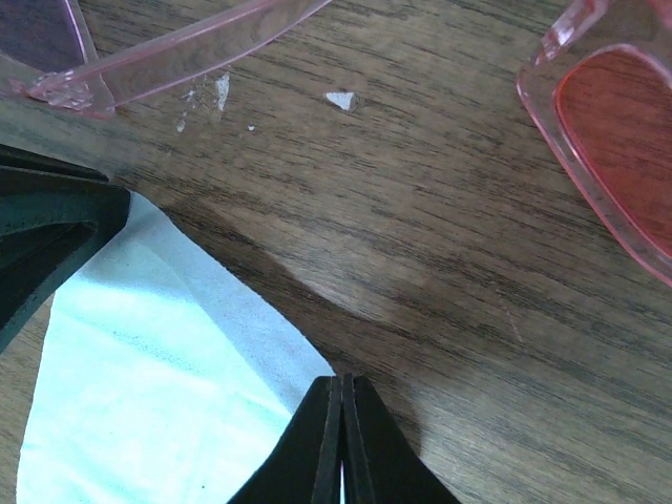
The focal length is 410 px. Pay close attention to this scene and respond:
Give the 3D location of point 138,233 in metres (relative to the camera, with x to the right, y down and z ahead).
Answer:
(-0.064, -0.006, 0.133)

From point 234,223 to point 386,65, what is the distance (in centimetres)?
6.4

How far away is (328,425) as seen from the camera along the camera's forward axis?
7.1 cm

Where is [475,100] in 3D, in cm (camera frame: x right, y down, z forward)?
(3.8, -4.0, 10.9)

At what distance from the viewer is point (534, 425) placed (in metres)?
0.114

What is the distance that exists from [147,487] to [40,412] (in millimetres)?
50

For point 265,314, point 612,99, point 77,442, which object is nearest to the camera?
point 612,99

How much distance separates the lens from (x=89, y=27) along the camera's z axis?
130mm

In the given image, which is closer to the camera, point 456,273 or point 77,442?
point 456,273

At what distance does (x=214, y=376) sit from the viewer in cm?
13.2

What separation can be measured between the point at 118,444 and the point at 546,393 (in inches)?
5.61

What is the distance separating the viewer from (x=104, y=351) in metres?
0.141

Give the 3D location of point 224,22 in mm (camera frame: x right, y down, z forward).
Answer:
(-33, -68, 121)

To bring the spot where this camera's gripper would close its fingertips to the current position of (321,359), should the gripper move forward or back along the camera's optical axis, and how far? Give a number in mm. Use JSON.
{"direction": "forward", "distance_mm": 30}

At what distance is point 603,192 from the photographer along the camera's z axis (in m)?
0.103

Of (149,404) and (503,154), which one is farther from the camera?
(149,404)

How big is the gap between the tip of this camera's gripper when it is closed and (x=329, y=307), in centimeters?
3.4

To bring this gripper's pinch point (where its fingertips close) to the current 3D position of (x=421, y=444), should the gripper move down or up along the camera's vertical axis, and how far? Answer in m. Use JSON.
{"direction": "down", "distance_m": 0.023}

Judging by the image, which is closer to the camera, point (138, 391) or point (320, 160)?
point (320, 160)

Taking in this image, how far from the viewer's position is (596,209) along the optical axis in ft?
0.343

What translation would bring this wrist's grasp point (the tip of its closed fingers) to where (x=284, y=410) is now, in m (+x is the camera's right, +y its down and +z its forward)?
(-0.017, 0.015, 0.032)

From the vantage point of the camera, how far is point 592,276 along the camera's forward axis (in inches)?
4.21

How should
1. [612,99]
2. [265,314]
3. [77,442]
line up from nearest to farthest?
1. [612,99]
2. [265,314]
3. [77,442]

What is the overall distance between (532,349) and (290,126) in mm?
93

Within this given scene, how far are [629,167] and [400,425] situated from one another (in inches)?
3.70

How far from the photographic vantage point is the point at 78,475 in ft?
0.493

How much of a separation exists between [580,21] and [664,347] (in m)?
0.086
